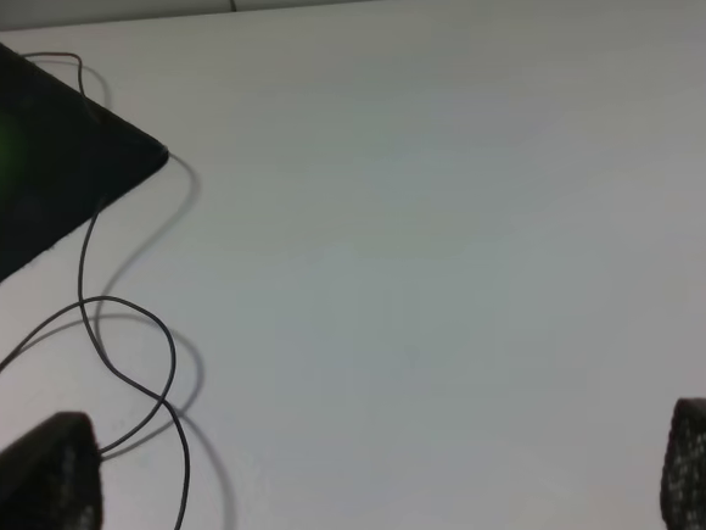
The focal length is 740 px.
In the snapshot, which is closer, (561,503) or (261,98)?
(561,503)

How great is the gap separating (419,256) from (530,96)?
7.41 inches

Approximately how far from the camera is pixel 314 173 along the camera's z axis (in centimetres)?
53.6

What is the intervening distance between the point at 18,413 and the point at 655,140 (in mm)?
459

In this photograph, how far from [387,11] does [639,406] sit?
42.1 centimetres

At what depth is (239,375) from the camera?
0.428 m

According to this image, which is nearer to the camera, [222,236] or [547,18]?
[222,236]

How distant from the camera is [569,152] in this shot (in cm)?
53.9

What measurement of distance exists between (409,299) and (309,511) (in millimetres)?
144

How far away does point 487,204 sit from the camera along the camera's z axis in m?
0.509

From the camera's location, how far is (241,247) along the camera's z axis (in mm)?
492

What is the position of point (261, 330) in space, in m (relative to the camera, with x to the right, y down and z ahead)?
(-0.055, 0.040, 0.447)

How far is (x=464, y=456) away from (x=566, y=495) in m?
0.053

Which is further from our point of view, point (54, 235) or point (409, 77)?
point (409, 77)

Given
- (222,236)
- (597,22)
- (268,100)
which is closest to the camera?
(222,236)

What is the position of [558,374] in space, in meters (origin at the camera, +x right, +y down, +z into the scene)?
(0.116, 0.062, 0.419)

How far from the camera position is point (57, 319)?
1.511 feet

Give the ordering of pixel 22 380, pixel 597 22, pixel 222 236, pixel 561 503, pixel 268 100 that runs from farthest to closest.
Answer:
1. pixel 597 22
2. pixel 268 100
3. pixel 222 236
4. pixel 22 380
5. pixel 561 503

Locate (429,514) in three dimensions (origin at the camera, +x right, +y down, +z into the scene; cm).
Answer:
(3.8, 12.5, 37.1)

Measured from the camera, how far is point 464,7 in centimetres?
66.7

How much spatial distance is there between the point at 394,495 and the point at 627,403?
0.137 metres

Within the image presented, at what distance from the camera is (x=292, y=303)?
0.460 m

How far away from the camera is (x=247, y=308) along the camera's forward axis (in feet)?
1.505
